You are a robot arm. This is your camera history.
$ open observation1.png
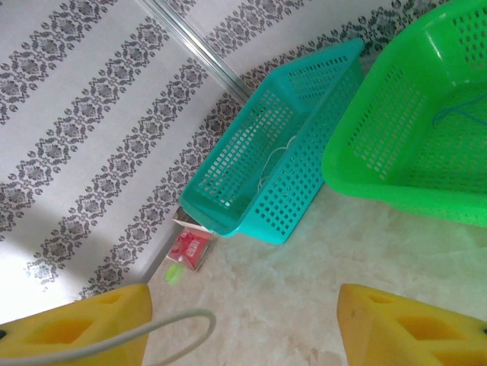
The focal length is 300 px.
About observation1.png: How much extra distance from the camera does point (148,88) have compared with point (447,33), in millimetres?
397 mm
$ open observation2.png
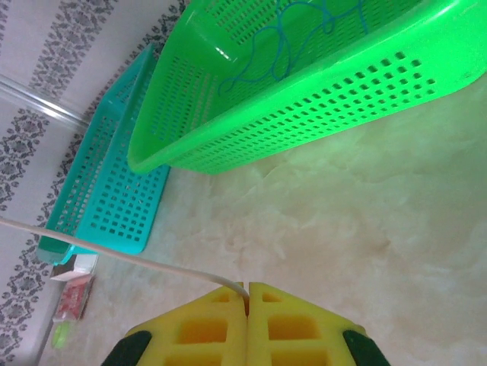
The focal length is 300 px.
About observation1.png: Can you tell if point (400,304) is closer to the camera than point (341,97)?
yes
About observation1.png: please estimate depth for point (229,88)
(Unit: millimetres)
848 mm
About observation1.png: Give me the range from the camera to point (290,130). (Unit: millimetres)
642 mm
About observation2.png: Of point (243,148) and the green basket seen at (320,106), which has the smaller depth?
the green basket seen at (320,106)
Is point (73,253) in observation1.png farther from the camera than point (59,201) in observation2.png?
yes
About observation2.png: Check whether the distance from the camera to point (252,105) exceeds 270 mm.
no
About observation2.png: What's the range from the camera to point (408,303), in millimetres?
168 mm
